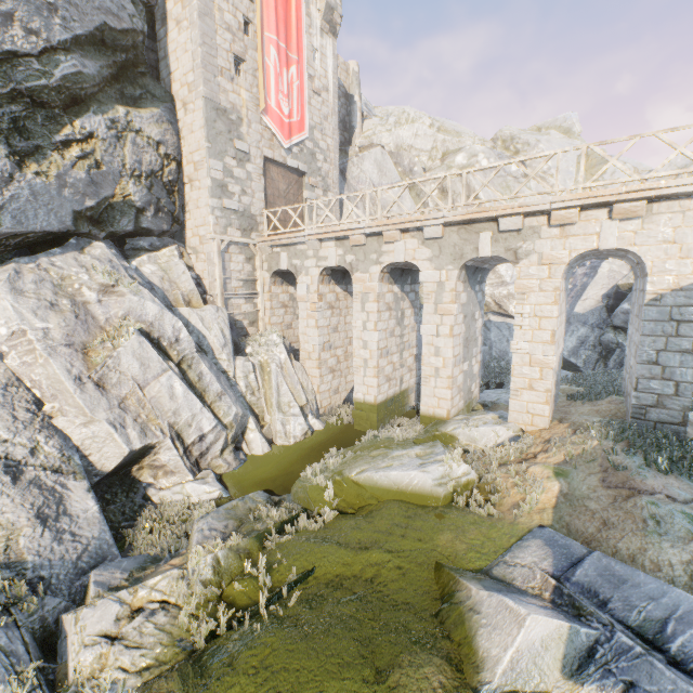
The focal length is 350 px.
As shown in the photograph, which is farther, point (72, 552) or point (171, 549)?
point (171, 549)

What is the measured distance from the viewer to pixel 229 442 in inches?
475

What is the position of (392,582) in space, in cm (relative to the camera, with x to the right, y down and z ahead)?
(80, 409, 602)

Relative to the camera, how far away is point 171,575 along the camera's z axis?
632cm

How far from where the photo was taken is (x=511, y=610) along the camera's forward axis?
467 cm

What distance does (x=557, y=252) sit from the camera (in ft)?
32.0

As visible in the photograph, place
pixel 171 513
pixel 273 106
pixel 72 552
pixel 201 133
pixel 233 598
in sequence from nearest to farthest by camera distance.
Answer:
pixel 233 598, pixel 72 552, pixel 171 513, pixel 201 133, pixel 273 106

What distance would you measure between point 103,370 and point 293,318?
9.75 meters

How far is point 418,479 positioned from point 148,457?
25.5 feet

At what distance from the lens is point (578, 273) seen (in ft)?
77.5

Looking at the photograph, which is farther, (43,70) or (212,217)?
(212,217)

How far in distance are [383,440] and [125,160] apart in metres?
13.7

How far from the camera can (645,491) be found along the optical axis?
273 inches

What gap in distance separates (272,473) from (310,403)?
4231mm

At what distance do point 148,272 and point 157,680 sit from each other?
1223 cm

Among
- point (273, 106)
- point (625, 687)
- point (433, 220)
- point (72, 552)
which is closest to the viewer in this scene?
point (625, 687)

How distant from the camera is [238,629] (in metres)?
5.60

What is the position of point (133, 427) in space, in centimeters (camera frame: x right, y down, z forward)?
(-595, 226, 970)

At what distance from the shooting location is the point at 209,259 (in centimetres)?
1500

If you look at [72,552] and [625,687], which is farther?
[72,552]

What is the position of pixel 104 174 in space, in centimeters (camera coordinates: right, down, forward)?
(-818, -580, 1172)

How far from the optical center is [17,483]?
7590 mm

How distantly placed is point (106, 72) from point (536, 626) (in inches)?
745
